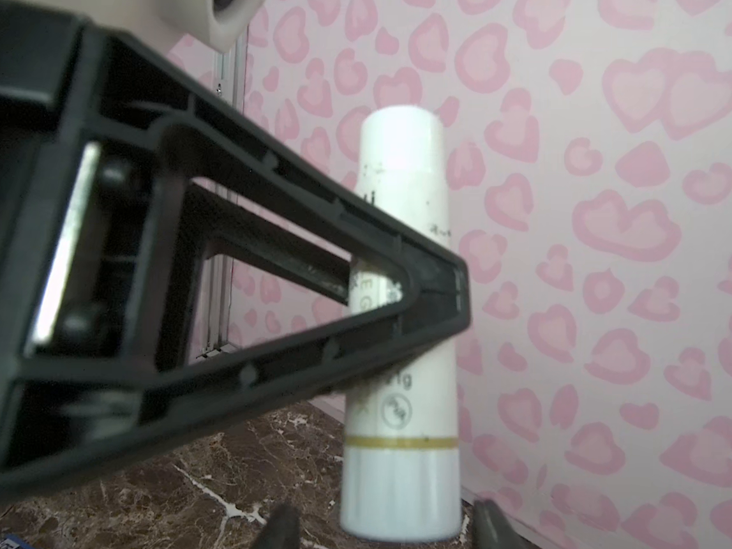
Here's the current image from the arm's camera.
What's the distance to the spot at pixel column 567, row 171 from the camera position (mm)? It's about 470 mm away.
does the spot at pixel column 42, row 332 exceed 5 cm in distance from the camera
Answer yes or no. yes
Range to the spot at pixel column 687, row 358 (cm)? Roughly 43.8 cm.
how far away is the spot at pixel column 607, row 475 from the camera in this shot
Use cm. That's 50.4 cm.
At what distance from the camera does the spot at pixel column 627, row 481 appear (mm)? About 493 mm.
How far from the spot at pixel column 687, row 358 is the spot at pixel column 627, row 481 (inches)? About 6.1 in, straight-line.
